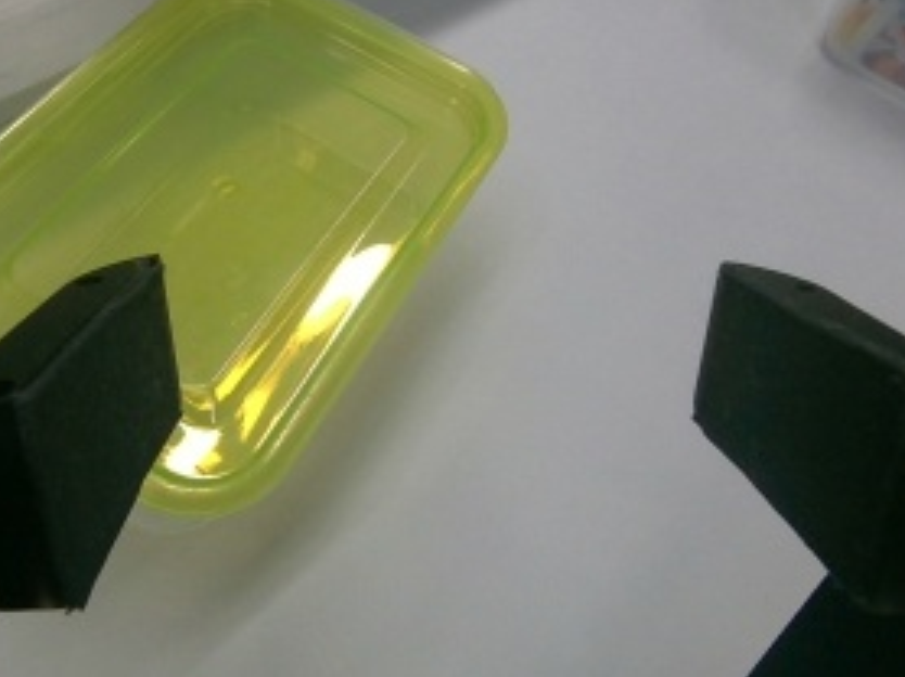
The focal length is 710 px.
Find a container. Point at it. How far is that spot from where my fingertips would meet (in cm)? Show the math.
Where the fingertips would meet: at (422, 288), depth: about 10.8 cm
Container: at (206, 239), depth: about 23.0 cm
Ahead = object depth - fingertip depth = 23.0 - 10.8 = 12.2 cm
Right of the fingertips: about -6.5 cm
Down from the fingertips: about -2.1 cm
Total distance = sqrt(ahead^2 + right^2 + down^2) = sqrt(12.2^2 + (-6.5)^2 + (-2.1)^2) = 14.0 cm
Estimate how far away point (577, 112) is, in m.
0.279
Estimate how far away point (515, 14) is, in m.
0.300
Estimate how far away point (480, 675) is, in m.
0.183
